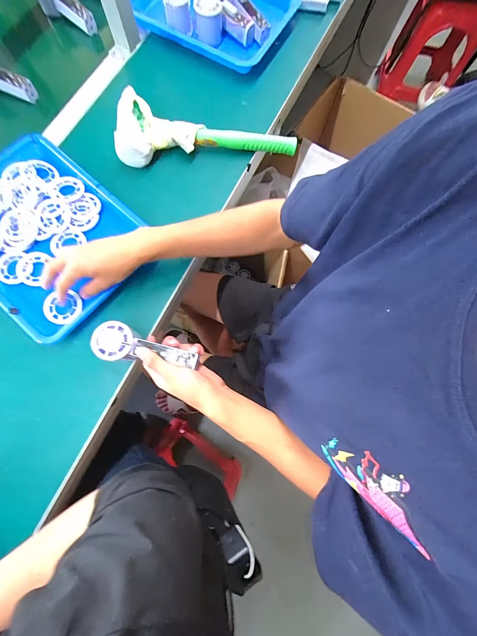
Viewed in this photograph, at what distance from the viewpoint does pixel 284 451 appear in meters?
0.36

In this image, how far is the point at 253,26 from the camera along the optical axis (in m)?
0.55

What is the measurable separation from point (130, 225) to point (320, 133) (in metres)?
1.14

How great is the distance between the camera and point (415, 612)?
19.0 cm

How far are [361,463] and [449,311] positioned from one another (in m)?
0.14

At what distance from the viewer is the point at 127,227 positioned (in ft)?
1.52

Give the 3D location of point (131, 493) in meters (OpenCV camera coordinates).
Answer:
(-0.116, 0.192, 0.292)

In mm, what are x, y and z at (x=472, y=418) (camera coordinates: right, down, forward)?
(135, 58, 155)

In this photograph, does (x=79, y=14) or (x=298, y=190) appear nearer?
(x=298, y=190)

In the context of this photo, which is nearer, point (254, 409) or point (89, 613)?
point (89, 613)

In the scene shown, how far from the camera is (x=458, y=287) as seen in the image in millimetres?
174

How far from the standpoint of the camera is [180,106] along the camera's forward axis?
72.4cm

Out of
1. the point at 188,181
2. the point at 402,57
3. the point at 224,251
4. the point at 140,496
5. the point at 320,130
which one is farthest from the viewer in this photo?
the point at 402,57

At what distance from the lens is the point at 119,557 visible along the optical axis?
0.23 metres

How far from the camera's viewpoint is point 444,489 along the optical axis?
0.557 feet

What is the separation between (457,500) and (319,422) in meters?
0.14

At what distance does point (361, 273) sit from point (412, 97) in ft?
6.14

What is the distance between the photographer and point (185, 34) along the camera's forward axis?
56.8cm

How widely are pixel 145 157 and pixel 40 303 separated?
0.31 metres

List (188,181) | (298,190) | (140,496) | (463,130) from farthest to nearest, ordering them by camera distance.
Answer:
(188,181), (298,190), (140,496), (463,130)

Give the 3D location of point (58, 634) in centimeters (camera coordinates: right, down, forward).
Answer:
(-11.9, 20.9, 17.7)

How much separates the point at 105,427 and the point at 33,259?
0.30m

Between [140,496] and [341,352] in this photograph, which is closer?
[341,352]
